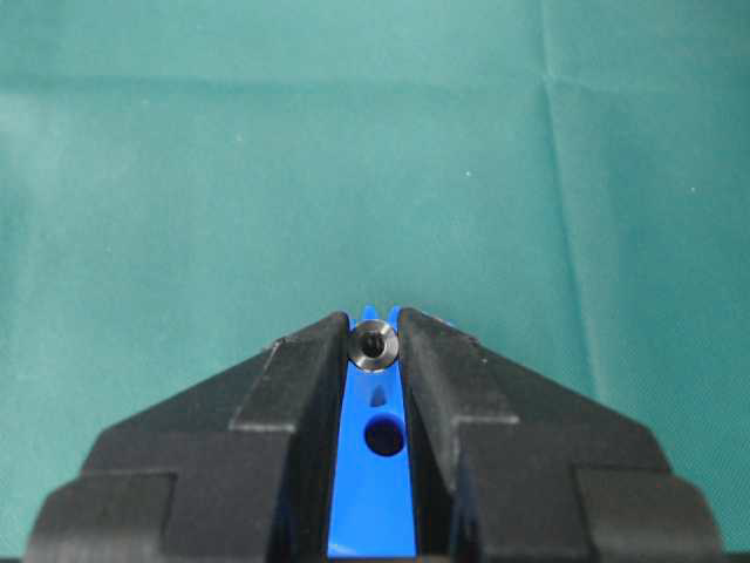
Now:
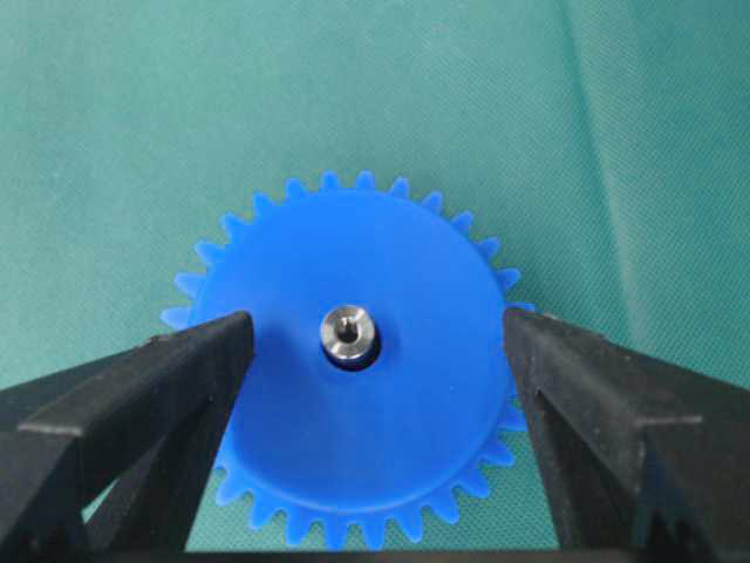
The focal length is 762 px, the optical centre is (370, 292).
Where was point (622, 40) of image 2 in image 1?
[601, 191]
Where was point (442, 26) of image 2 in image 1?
[460, 175]
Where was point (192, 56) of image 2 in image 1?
[265, 192]
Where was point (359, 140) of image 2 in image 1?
[392, 263]
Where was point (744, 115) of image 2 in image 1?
[694, 255]
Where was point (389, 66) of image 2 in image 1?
[418, 205]
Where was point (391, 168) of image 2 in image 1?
[417, 286]
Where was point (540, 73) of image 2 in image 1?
[536, 215]
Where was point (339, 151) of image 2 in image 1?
[376, 272]
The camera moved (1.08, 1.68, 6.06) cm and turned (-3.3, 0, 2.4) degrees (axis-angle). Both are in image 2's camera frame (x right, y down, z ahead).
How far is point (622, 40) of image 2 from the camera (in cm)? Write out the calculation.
Match in image 1: (601, 191)
Lens distortion: small
Without the rotation = (601, 191) rotated by (3.3, 0, -2.4) degrees = (598, 136)
Parallax in y = 136 - 40 = 96 px
Pixels from centre = 136 - 292 = -156 px
Depth = (focal length * move down - pixels from centre * move ahead) / parallax = (762 * 1.68 - (-156) * 6.06) / 96 = (1280.16 - (-945.36)) / 96 = 2225.52 / 96 = 23.2 cm
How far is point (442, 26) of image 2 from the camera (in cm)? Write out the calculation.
Match in image 1: (460, 175)
Lens distortion: small
Without the rotation = (460, 175) rotated by (3.3, 0, -2.4) degrees = (455, 126)
Parallax in y = 126 - 26 = 100 px
Pixels from centre = 126 - 292 = -166 px
Depth = (focal length * move down - pixels from centre * move ahead) / parallax = (762 * 1.68 - (-166) * 6.06) / 100 = (1280.16 - (-1005.96)) / 100 = 2286.12 / 100 = 22.9 cm
